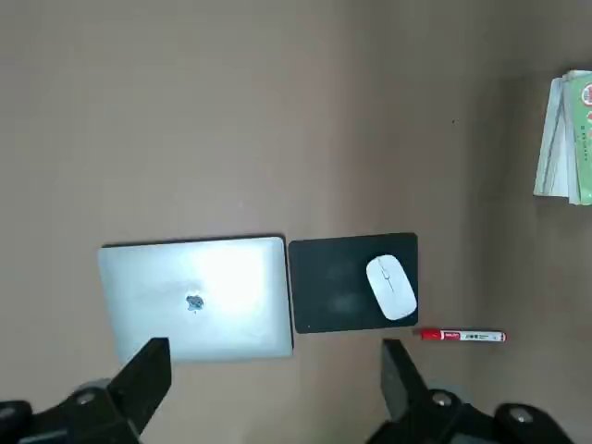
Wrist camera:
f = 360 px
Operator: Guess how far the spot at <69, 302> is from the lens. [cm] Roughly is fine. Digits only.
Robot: 61
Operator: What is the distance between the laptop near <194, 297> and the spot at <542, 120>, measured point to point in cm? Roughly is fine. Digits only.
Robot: 61
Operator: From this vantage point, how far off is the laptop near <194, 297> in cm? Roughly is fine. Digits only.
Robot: 59
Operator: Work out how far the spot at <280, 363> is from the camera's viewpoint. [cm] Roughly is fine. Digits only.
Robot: 63
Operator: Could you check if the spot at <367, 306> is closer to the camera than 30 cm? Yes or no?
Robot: No
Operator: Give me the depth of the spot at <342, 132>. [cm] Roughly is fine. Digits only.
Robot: 55
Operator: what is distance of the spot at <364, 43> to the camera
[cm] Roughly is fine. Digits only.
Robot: 52
